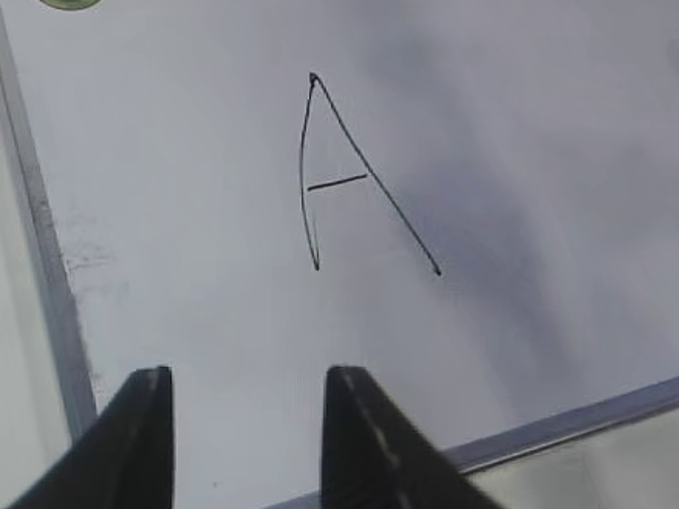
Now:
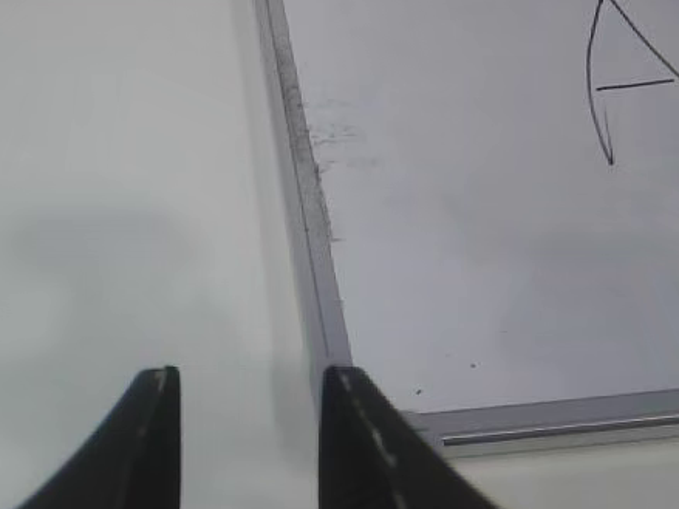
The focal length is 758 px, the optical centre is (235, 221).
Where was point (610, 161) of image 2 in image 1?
[316, 266]
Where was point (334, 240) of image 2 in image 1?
[95, 376]
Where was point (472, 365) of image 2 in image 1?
[214, 489]
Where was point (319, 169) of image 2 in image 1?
[76, 300]
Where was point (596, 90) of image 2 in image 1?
[307, 190]
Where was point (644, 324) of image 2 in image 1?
hidden
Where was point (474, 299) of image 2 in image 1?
[214, 424]
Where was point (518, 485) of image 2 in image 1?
out of view
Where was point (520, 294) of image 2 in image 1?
[249, 413]
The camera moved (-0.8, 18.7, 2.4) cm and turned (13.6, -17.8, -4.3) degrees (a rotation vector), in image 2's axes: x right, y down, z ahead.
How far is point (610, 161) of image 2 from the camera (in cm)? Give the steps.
In image 1: (316, 266)
Lens distortion: small
Without the rotation = (316, 266) rotated by (-13.6, 17.8, 4.3) degrees = (570, 483)
Disparity in y = 483 - 161 = 322 px
Pixels from centre = 483 - 221 = 262 px
Depth = (focal length * move down - pixels from centre * move ahead) / disparity = (758 * 18.7 - 262 * 2.4) / 322 = (14174.6 - 628.8) / 322 = 13545.8 / 322 = 42.1 cm
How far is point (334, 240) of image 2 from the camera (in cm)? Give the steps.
In image 1: (95, 376)
Lens distortion: small
Without the rotation = (95, 376) rotated by (-13.6, 17.8, 4.3) degrees = (313, 572)
Disparity in y = 572 - 240 = 332 px
Pixels from centre = 572 - 221 = 351 px
Depth = (focal length * move down - pixels from centre * move ahead) / disparity = (758 * 18.7 - 351 * 2.4) / 332 = (14174.6 - 842.4) / 332 = 13332.2 / 332 = 40.2 cm
